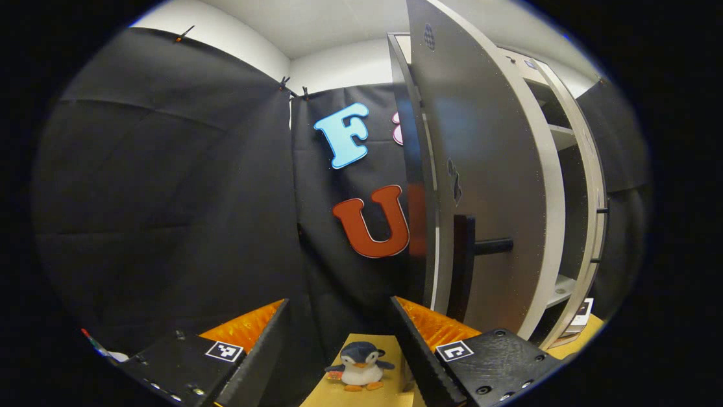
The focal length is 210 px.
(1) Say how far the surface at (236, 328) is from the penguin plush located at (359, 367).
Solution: My estimate is 20.8 inches.
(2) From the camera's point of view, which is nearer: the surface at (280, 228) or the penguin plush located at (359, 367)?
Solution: It's the penguin plush located at (359, 367).
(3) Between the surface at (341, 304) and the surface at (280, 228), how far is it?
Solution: Approximately 21.1 inches.
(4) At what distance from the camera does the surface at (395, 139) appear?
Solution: Its depth is about 36.0 inches.
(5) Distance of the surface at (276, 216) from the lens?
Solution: 32.1 inches, roughly.
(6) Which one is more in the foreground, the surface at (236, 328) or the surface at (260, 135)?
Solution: It looks like the surface at (236, 328) is nearer.
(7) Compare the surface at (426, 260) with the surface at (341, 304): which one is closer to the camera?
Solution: The surface at (426, 260).
